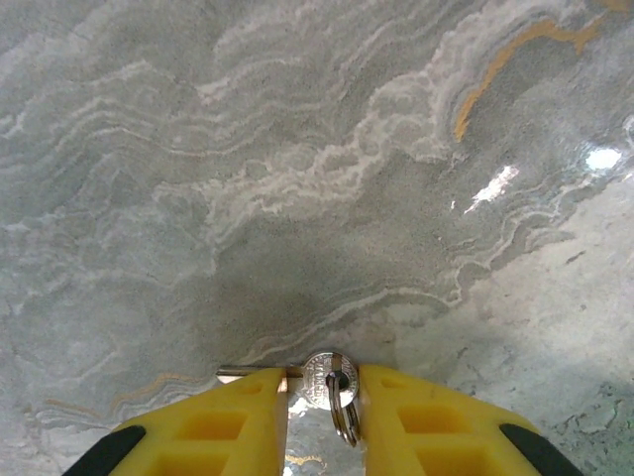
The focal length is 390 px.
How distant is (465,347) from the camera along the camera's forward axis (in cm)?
9.0

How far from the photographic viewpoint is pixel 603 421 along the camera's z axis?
9.5 cm

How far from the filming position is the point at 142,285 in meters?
0.089

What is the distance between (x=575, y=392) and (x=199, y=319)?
9.2cm

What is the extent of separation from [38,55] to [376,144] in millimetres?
70

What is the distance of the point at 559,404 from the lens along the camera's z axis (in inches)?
3.69

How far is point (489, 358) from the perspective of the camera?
91 millimetres

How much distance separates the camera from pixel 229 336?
0.302 ft

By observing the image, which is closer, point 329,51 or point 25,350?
point 329,51

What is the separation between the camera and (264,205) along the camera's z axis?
0.272 ft

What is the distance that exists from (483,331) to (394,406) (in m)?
0.032

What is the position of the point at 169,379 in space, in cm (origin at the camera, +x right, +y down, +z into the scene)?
(-3.7, 3.5, 9.6)

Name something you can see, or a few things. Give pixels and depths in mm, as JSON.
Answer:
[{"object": "table", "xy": [298, 148], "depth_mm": 79}, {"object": "key", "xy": [326, 379], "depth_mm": 92}]

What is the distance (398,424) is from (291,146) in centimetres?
5.6

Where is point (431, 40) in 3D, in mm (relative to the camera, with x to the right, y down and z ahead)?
(21, -37, 73)

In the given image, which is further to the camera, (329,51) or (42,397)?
(42,397)

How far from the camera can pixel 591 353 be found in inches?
3.53
